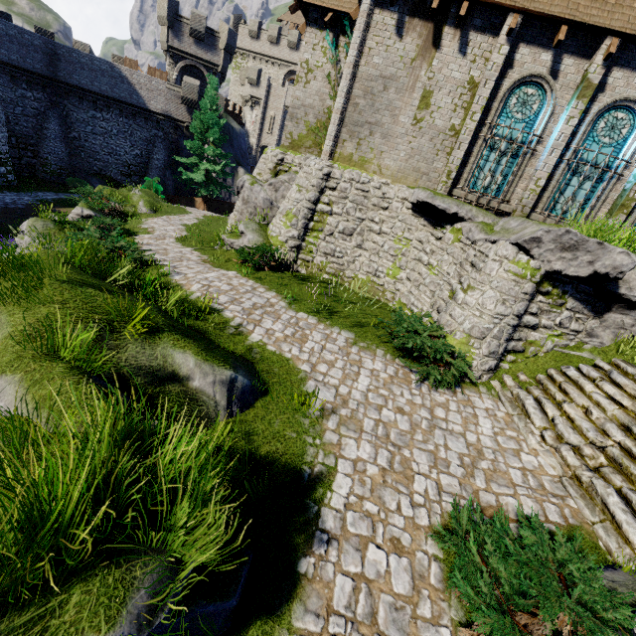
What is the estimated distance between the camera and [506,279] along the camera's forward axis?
809cm

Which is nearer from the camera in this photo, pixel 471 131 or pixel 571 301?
pixel 571 301

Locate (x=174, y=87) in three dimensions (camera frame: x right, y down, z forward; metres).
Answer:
(-12.83, -20.56, 28.42)

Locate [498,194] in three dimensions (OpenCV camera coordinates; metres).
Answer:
(6.95, -4.77, 12.25)

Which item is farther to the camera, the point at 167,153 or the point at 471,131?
the point at 167,153

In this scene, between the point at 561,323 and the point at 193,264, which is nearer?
the point at 561,323

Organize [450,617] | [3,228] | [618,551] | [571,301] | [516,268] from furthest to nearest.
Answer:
[3,228]
[571,301]
[516,268]
[618,551]
[450,617]

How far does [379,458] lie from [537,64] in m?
13.6

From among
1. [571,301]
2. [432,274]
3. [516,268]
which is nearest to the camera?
[516,268]

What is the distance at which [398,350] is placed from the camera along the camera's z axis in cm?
900

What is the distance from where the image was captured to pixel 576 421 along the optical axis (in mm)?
6691

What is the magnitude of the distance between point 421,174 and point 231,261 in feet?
27.3

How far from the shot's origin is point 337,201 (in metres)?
13.0

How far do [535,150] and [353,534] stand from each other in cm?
1348

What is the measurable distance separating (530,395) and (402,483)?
4.57 meters

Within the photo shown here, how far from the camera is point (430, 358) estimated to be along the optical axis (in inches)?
311

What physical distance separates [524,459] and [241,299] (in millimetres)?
7529

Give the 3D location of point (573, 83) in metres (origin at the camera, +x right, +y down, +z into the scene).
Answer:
(8.54, -7.81, 10.61)

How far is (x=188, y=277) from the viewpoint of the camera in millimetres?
9773

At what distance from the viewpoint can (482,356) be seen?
8.34 meters

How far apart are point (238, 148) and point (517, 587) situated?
39.8 m

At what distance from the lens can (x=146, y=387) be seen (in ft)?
15.4

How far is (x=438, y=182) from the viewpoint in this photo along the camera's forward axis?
41.0 feet
